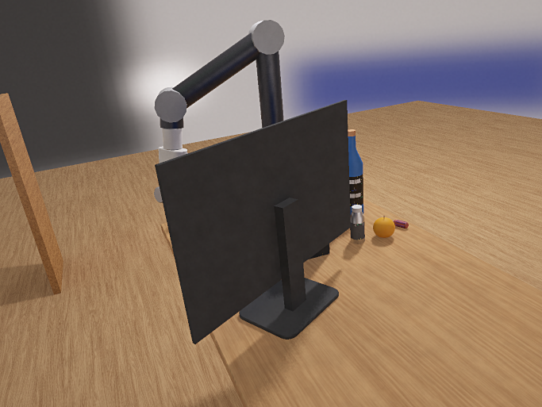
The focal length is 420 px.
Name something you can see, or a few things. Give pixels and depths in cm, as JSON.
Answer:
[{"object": "bottle", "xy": [357, 225], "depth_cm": 128.3}, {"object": "monitor", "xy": [259, 221], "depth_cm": 89.9}]

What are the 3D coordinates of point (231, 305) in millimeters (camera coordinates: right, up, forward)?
(-82, -210, 877)

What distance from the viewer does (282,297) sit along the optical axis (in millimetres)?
1068

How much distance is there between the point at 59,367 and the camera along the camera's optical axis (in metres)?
1.95

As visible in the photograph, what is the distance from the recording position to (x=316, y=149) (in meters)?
1.01

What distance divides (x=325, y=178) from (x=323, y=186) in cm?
2.1

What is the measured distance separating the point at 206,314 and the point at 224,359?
0.14 m

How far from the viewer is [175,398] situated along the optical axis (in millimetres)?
1711

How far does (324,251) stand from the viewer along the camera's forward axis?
125.8 centimetres

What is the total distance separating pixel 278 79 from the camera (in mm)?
1310

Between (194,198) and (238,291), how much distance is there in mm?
246

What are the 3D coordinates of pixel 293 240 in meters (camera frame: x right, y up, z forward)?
(0.051, -0.085, 0.961)

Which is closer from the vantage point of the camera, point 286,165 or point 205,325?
point 205,325

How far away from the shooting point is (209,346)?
1.98 m

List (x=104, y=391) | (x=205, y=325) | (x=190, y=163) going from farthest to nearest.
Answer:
(x=104, y=391) > (x=205, y=325) > (x=190, y=163)

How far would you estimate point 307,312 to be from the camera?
3.284ft

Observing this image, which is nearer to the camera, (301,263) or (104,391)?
(301,263)

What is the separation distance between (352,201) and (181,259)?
0.85 metres
